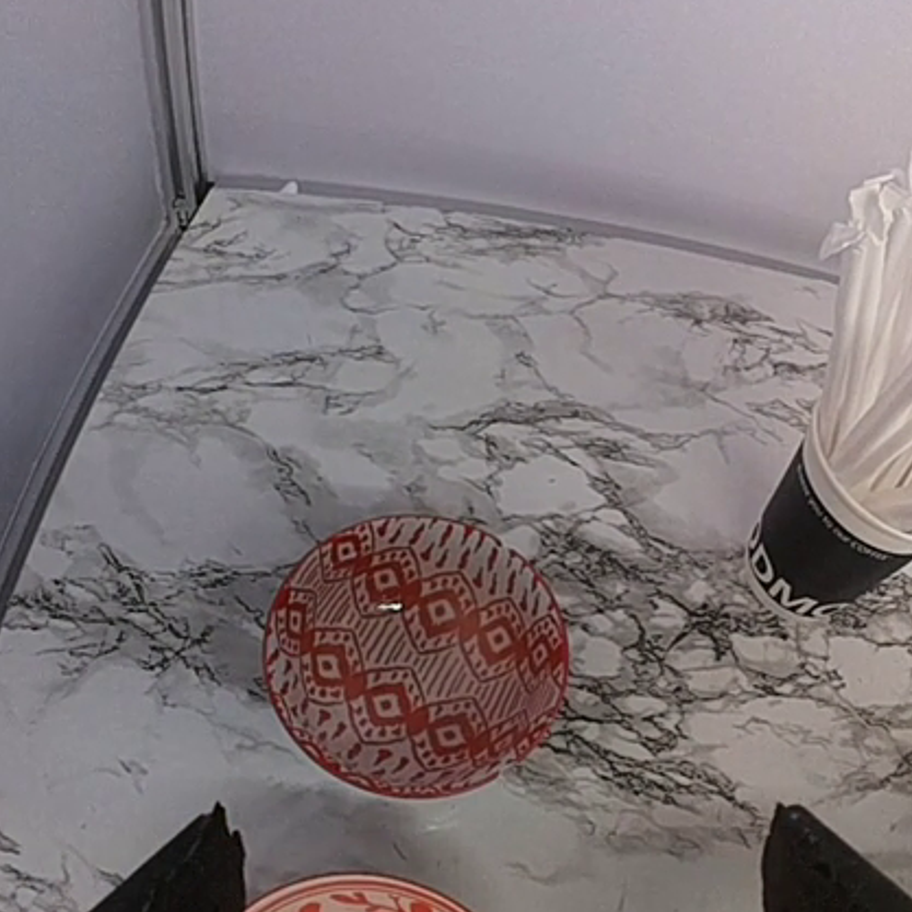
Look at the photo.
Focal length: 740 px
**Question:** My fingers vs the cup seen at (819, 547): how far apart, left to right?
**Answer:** 0.145 m right

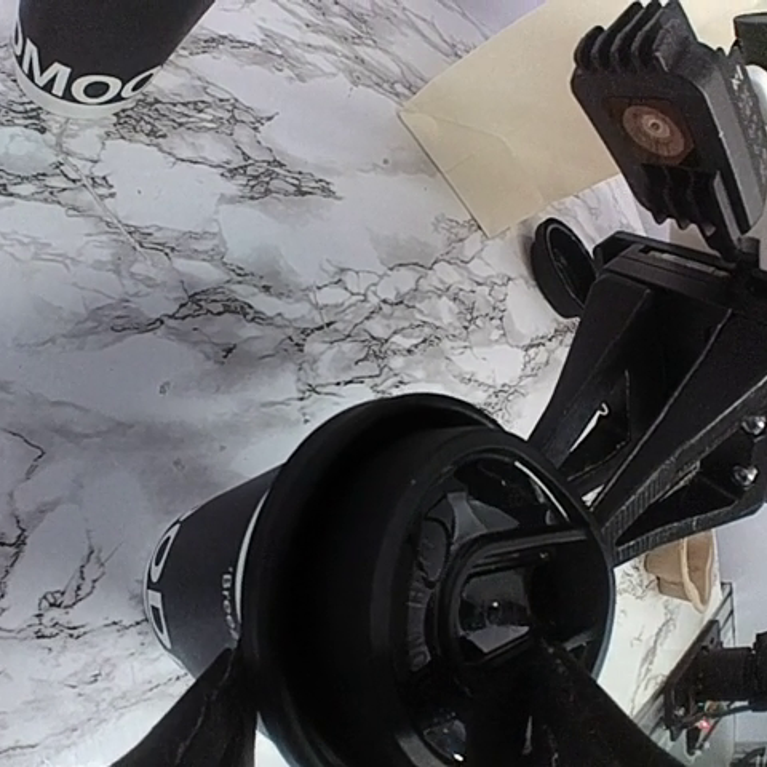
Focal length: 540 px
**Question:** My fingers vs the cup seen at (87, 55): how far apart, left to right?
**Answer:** 0.106 m left

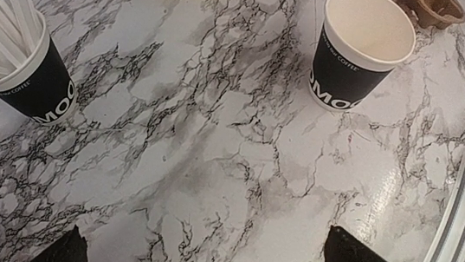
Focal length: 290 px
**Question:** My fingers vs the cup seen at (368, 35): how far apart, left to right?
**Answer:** 0.163 m right

